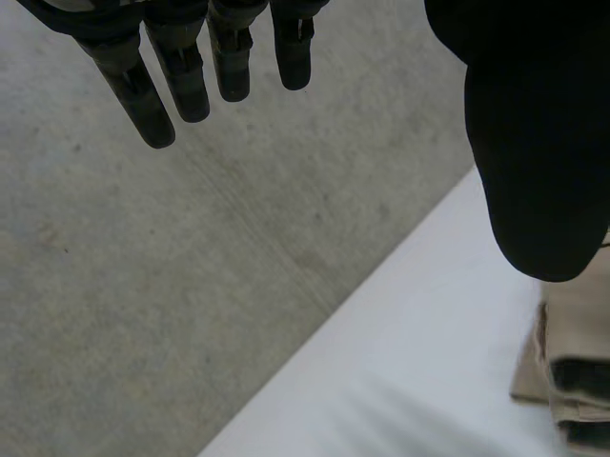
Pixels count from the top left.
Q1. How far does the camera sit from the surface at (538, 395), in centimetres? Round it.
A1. About 26 centimetres

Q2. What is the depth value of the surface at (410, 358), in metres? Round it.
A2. About 0.41 metres

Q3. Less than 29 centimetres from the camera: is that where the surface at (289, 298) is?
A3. No

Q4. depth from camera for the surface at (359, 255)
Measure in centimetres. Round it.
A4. About 71 centimetres

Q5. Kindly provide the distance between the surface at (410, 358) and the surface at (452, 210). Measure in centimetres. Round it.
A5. About 37 centimetres

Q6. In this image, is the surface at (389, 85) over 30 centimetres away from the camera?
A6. Yes

